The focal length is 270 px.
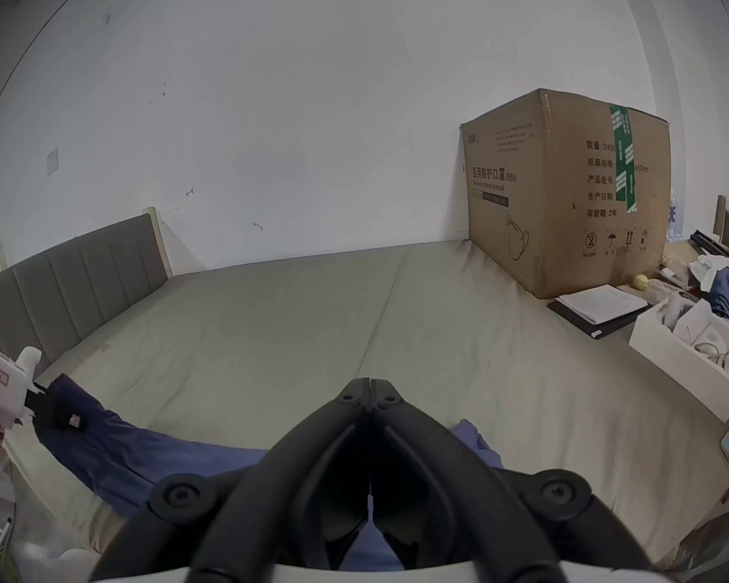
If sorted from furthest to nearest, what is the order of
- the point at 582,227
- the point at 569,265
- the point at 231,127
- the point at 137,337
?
the point at 231,127, the point at 137,337, the point at 569,265, the point at 582,227

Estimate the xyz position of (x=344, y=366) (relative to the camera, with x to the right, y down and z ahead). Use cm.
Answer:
(-3.6, 13.3, 47.1)

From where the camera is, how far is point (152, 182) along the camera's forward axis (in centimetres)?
104.5

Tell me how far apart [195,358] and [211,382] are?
0.384ft

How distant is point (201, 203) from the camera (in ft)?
3.603

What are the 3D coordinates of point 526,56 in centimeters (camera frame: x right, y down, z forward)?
(73.1, -102.5, 75.5)

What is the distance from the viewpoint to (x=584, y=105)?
14.98 inches

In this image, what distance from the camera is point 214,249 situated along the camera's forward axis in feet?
3.905

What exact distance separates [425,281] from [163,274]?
126.9cm

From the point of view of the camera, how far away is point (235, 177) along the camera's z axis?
105.0cm

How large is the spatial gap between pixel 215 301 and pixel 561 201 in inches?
40.27

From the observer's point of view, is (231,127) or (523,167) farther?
(231,127)

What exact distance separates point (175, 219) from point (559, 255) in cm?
155.7

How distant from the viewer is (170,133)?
0.946m

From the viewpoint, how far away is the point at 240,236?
1.164 m

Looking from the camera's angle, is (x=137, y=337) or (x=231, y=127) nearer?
(x=137, y=337)

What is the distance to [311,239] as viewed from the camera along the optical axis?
116.3 centimetres

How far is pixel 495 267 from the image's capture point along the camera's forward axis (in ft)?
2.610

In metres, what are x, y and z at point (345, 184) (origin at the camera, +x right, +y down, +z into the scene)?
(-0.079, -0.438, 1.063)

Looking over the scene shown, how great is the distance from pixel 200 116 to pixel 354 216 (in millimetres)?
879

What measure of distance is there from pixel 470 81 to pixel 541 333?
40.49 inches

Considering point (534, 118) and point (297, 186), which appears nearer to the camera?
point (534, 118)

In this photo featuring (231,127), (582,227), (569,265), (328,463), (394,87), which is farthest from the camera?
(231,127)
